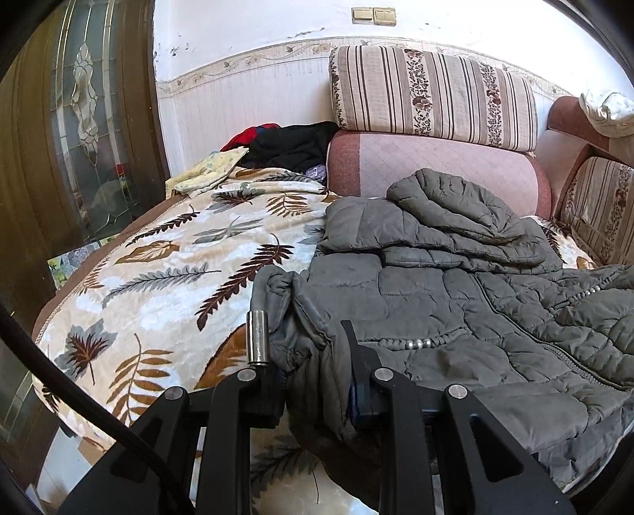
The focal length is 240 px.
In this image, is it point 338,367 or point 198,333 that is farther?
point 198,333

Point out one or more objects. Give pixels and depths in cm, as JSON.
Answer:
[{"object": "plush leaf-print blanket", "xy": [159, 277], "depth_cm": 38.6}]

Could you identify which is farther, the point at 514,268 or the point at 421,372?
the point at 514,268

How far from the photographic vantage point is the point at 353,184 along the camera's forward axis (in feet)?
2.28

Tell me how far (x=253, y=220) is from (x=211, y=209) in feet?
0.56

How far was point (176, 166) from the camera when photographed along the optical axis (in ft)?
3.51

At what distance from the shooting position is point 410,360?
0.22 meters

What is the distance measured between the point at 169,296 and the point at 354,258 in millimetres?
301

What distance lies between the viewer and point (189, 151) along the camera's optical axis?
1047 mm

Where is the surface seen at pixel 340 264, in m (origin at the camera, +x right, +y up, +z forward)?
(0.036, 0.002, 0.355)

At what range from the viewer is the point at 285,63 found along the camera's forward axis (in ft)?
2.45

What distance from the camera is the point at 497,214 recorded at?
1.192 ft

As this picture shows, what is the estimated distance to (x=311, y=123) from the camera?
87.8 cm

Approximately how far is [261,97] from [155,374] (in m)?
1.05

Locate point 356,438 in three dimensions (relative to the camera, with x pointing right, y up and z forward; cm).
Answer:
(1.7, -7.1, 8.1)

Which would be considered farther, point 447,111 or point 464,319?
point 447,111

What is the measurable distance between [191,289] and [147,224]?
415 mm

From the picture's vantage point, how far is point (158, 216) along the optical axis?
24.52 inches
